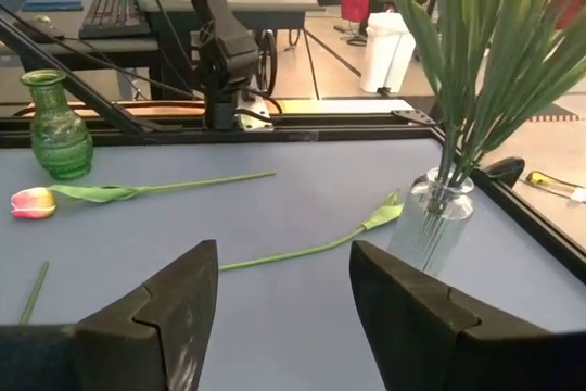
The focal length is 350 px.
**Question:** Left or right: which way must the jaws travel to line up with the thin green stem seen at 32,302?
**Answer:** Looks like left.

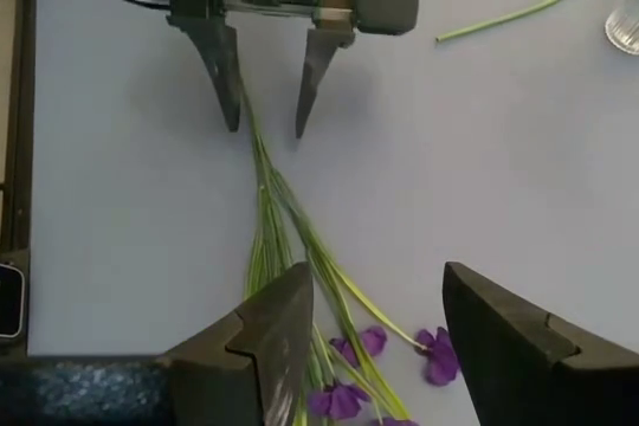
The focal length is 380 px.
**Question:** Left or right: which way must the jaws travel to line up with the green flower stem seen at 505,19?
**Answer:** Looks like right.

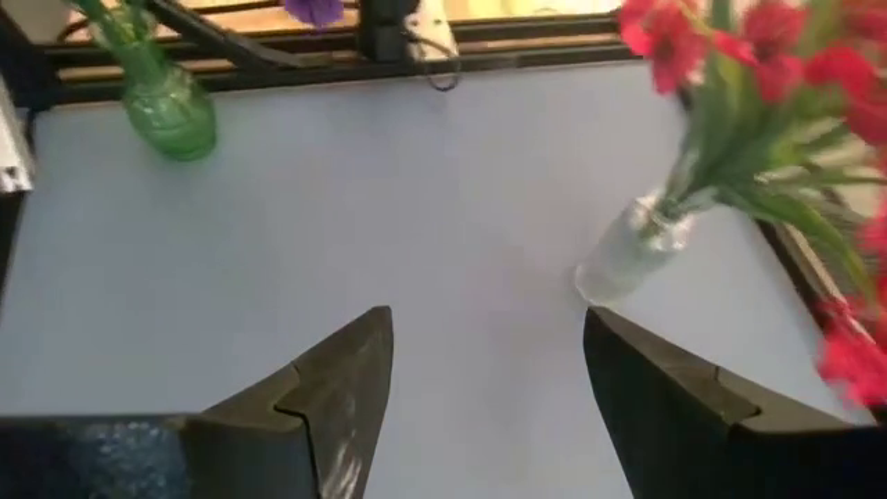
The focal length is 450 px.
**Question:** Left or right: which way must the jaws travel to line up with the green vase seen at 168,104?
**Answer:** Looks like left.

